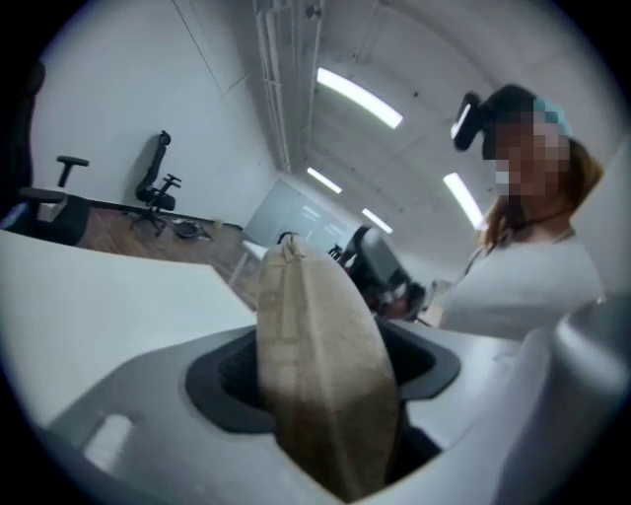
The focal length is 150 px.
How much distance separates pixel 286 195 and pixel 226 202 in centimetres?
210.3

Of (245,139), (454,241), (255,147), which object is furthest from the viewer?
(454,241)

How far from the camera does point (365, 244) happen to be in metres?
0.139

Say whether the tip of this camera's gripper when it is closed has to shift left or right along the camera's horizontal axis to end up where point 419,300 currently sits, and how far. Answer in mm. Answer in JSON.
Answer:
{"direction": "right", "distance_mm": 116}

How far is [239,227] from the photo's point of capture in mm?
4320

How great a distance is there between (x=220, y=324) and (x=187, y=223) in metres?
2.587

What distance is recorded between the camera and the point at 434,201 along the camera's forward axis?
3035 millimetres

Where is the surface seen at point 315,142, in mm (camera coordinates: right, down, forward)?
(-236, -3093, 3736)

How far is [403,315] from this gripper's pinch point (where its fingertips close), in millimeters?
121

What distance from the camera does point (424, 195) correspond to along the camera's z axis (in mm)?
3115

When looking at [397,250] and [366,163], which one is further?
[397,250]

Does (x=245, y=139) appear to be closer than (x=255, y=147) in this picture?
Yes

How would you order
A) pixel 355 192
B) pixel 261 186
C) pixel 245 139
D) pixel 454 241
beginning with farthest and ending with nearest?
pixel 355 192 → pixel 261 186 → pixel 454 241 → pixel 245 139

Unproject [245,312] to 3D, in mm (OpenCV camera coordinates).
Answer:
(-228, 186, 391)

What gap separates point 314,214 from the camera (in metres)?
4.952

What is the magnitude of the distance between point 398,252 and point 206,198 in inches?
225.61

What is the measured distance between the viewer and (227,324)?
11.77 inches

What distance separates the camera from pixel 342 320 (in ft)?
0.223

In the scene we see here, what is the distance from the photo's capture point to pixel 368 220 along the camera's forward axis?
5293mm

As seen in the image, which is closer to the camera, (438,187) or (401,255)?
(438,187)

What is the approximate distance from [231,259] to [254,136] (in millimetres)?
2593

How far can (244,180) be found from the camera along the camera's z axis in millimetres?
3242

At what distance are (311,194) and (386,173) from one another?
2.559 metres

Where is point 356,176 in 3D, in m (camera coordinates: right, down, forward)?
(0.993, -2.201, 4.118)

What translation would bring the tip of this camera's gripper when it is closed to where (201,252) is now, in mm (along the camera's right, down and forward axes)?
(-1744, -3, 1664)

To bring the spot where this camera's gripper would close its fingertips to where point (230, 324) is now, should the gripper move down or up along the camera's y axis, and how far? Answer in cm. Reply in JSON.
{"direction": "down", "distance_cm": 13.1}

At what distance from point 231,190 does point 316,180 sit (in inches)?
114.51
